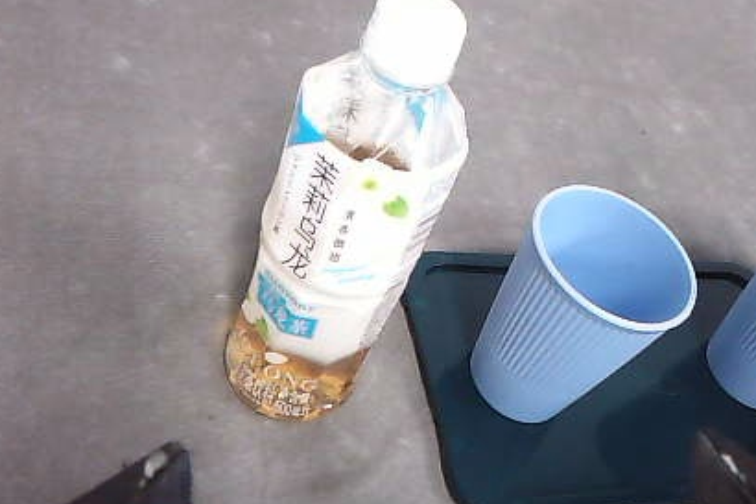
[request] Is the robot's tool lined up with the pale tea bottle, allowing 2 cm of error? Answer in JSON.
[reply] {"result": false}
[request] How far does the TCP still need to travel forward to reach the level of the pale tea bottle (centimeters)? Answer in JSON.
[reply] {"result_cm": 17.4}
